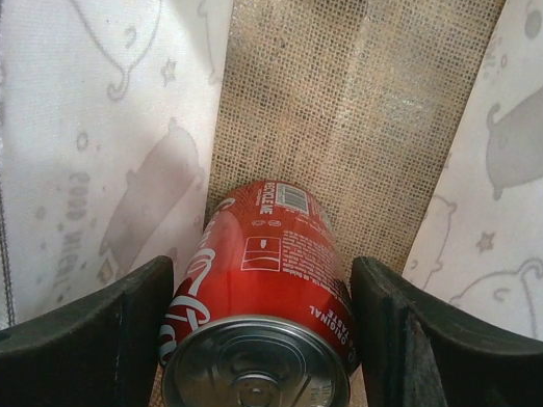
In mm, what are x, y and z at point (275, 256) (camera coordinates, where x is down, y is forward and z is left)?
(17, 130, -1)

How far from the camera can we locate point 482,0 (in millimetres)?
180

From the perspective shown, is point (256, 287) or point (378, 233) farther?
point (378, 233)

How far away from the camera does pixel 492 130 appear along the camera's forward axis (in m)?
0.16

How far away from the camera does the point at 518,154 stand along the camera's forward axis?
0.14 meters

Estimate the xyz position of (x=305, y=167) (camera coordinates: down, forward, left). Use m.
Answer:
(-0.018, 0.211, -0.017)

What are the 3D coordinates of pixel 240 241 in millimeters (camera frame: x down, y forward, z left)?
(13, 138, 10)

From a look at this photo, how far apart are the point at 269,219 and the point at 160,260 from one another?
41 millimetres

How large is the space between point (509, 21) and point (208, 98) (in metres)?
0.13

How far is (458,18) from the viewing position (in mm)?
184

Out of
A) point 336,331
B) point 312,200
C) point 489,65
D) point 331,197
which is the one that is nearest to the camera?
point 336,331

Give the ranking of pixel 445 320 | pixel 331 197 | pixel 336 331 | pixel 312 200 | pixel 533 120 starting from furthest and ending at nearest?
pixel 331 197
pixel 312 200
pixel 533 120
pixel 336 331
pixel 445 320

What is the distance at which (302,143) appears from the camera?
0.21 meters

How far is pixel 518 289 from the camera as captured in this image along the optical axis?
0.424 ft

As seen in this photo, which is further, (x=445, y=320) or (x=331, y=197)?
(x=331, y=197)

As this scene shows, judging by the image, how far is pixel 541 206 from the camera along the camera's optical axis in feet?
0.42

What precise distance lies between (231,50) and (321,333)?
0.14 m

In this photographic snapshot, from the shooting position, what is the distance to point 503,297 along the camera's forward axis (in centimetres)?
13.5

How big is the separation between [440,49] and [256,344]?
0.16m

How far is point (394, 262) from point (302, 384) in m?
0.13

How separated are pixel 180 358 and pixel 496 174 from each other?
0.428 feet

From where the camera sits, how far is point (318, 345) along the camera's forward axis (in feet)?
0.36

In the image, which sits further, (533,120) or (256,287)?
(533,120)
